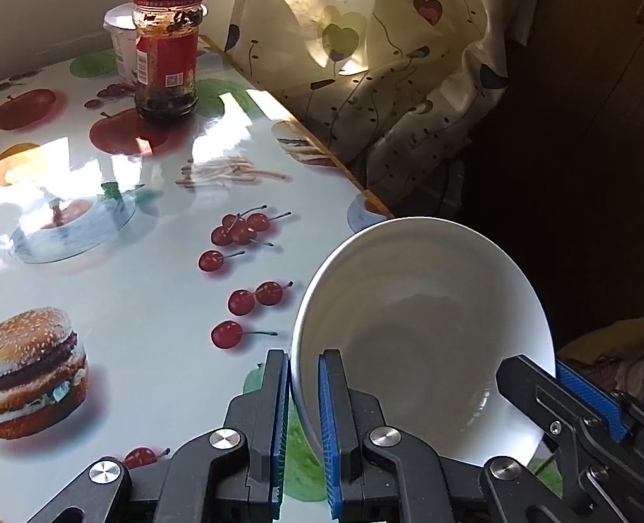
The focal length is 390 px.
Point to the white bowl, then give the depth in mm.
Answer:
(422, 326), 167 mm

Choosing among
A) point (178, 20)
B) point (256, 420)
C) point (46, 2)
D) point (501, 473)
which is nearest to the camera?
point (501, 473)

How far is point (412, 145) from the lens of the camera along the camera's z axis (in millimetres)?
526

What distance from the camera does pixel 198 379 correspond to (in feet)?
0.715

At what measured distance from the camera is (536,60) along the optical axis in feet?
2.276

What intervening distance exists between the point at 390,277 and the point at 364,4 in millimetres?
402

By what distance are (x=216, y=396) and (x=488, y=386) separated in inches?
5.94

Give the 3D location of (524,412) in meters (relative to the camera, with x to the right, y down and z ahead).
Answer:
(0.082, 0.060, 0.133)

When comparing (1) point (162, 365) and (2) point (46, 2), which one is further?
(2) point (46, 2)

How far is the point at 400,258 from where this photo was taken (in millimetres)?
156

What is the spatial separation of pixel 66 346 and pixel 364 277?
190mm

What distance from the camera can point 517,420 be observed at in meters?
0.140

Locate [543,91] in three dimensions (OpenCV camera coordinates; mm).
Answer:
(503, -379, 711)

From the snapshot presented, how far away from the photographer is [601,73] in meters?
0.589

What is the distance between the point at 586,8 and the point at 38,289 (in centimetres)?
99.9

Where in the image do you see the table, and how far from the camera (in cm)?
[125, 295], 23.6 cm

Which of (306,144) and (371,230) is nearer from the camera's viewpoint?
(371,230)

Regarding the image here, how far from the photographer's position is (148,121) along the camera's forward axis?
0.344 metres

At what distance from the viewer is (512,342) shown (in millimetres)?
156
